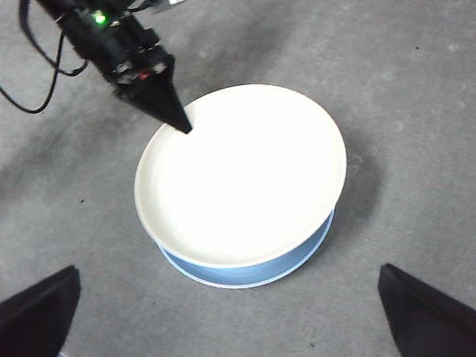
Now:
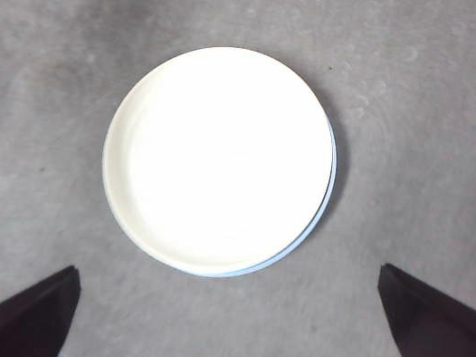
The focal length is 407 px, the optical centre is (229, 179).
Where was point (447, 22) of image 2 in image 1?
[424, 104]
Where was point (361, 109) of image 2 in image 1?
[355, 165]
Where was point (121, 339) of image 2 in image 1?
[137, 349]
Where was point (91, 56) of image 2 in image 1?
[135, 115]
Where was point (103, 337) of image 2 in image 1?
[120, 347]
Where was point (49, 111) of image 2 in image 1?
[94, 155]
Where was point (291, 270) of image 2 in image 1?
[294, 293]
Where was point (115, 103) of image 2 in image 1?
hidden
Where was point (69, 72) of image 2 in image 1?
[115, 125]
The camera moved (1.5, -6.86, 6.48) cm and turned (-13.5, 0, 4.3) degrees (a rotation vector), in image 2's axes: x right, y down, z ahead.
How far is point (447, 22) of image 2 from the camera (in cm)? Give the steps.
Match in image 1: (424, 104)
Lens distortion: small
Corrected for the turn = (424, 104) rotated by (13.5, 0, -4.3) degrees = (429, -18)
Parallax in y = -18 − 22 = -40 px
Pixels from centre = -18 − 179 = -197 px
Depth = (focal length × move down − pixels from centre × move ahead) ÷ parallax = (407 × (-6.86) − (-197) × 6.48) ÷ (-40) = (-2792.02 − (-1276.56)) ÷ (-40) = -1515.46 ÷ (-40) = 37.9 cm
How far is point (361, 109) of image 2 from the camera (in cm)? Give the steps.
Match in image 1: (355, 165)
Lens distortion: small
Corrected for the turn = (355, 165) rotated by (13.5, 0, -4.3) degrees = (355, 56)
Parallax in y = 56 − 109 = -53 px
Pixels from centre = 56 − 179 = -123 px
Depth = (focal length × move down − pixels from centre × move ahead) ÷ parallax = (407 × (-6.86) − (-123) × 6.48) ÷ (-53) = (-2792.02 − (-797.04)) ÷ (-53) = -1994.98 ÷ (-53) = 37.6 cm
